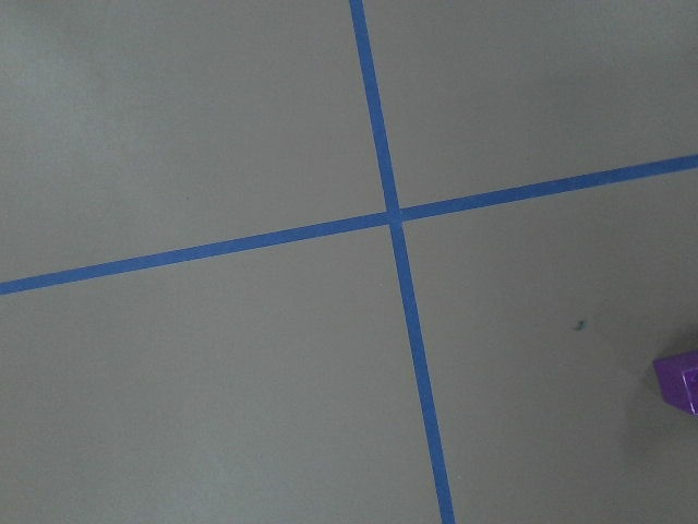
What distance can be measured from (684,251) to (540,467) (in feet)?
0.624

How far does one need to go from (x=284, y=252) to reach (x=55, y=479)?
26.5cm

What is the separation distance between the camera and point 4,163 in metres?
0.413

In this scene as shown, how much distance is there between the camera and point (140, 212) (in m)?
0.403

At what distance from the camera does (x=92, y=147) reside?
407 mm

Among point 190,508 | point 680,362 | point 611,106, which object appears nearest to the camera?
point 680,362

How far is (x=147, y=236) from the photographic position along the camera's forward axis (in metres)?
0.403

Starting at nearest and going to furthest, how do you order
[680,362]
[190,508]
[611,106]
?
[680,362] < [611,106] < [190,508]

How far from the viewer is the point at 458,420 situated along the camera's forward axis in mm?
382

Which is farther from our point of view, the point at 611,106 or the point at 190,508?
the point at 190,508

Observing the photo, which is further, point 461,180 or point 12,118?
point 12,118

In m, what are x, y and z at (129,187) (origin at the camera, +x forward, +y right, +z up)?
(0.404, -0.175, 0.061)

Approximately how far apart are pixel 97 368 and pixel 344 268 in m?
0.215

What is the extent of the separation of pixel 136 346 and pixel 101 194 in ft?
0.409

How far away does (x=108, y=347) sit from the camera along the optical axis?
406 millimetres

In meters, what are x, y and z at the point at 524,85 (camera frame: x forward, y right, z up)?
(0.377, 0.130, 0.133)

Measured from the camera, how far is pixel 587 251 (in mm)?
373

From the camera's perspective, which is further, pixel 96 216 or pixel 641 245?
pixel 96 216

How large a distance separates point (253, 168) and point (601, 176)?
0.261 meters

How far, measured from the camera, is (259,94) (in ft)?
1.296

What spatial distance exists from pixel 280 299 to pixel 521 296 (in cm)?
18.3

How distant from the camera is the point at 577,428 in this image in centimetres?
37.4

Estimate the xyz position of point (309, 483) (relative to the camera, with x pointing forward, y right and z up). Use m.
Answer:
(0.393, -0.031, -0.170)
